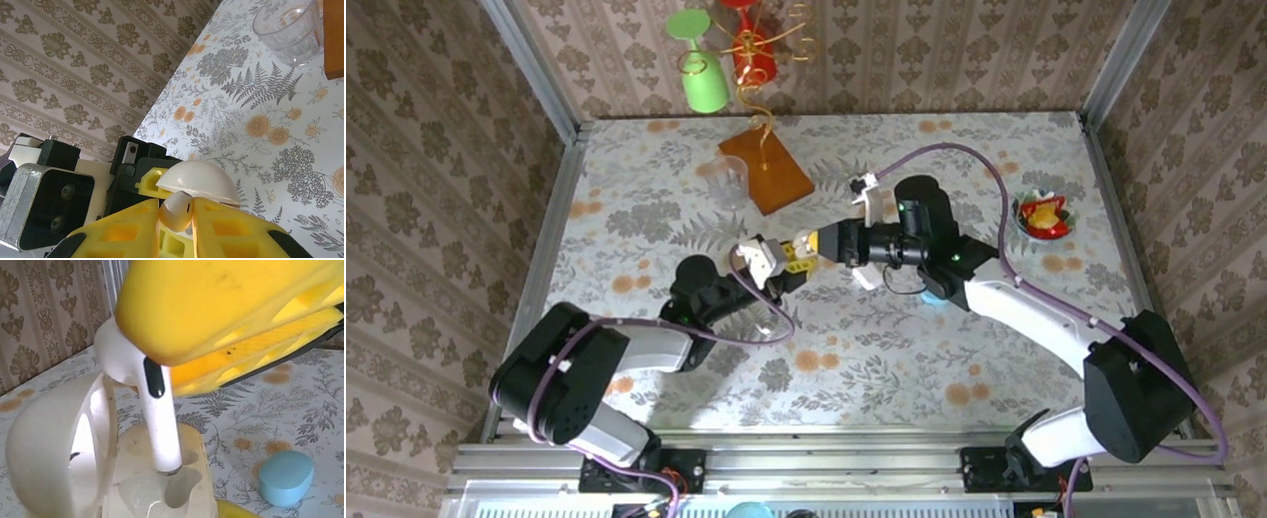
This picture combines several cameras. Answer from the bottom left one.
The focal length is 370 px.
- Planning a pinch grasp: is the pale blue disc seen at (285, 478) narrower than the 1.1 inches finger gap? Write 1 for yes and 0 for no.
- 0
